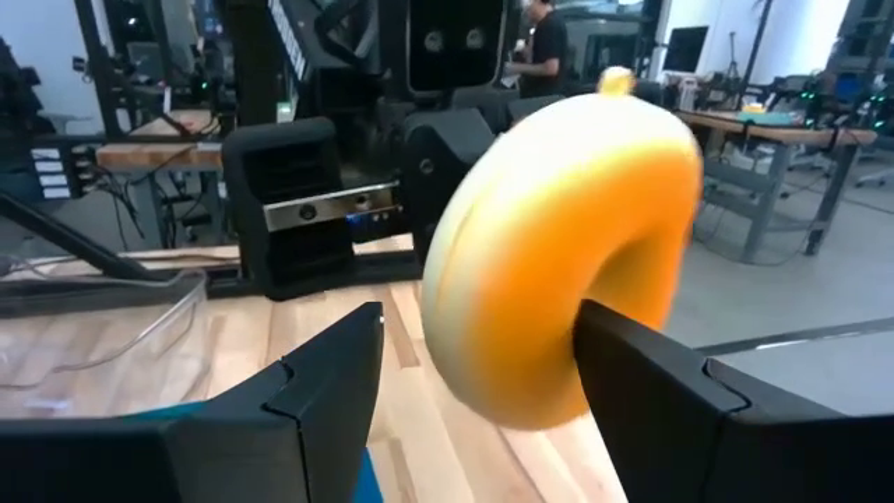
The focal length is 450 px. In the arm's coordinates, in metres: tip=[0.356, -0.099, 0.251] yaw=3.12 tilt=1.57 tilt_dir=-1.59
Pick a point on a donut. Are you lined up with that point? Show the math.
Donut: pixel (563, 229)
Where the gripper would land if lowered vertically: (488, 324)
Error right in the image ~ 0.011 m
Error up in the image ~ -0.015 m (as if seen from straight overhead; perspective puts the point's pixel above the landing spot)
Image right, in the arm's axes = (cos(yaw), sin(yaw)) = (cos(3.12), sin(3.12)) = (-1.000, 0.022)
Image up, in the arm's axes = (-sin(yaw), cos(yaw)) = (-0.022, -1.000)
Move = error right * image right + error up * image up = 0.011 * (-1.000, 0.022) + (-0.015) * (-0.022, -1.000) = (-0.011, 0.015) m
Goal = tip + move = (0.356, -0.099) + (-0.011, 0.015) = (0.345, -0.084) m
Distance to move = sqrt((-0.011)**2 + 0.015**2) = 0.019 m
Lined up (within 0.02 m)? 0.019 < 0.02, so yes
